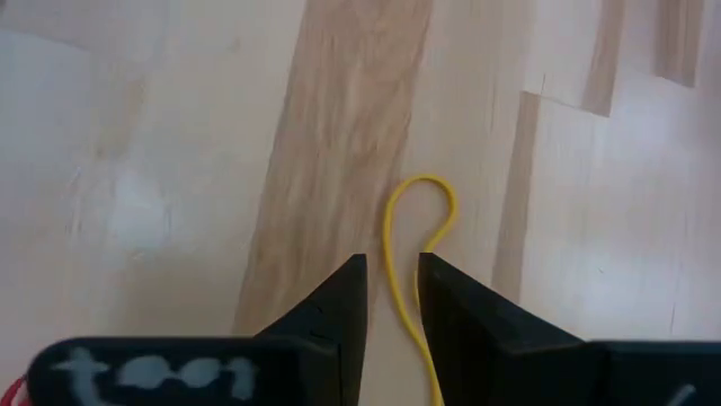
Input: So which is further, point <503, 16> or point <425, 302>?
Output: point <503, 16>
Input: What is the direct line distance between point <322, 104> and point <192, 309>? Use mm.
Output: about 82 millimeters
Input: Depth ordering question: point <322, 104> in front of point <613, 125> relative to the camera?
Output: yes
Input: Please report the distance between the lens and point <23, 376>. Use mm.
Output: about 105 millimeters
Input: Please tell me the depth of point <233, 71> as seen from the camera. Use mm.
Output: about 123 millimeters
Input: Estimate the camera's range to point <192, 309>. Use mm.
Output: about 117 millimeters
Input: Compute the norm of the vector from point <425, 302> to point <503, 16>. Use mm.
Output: about 123 millimeters
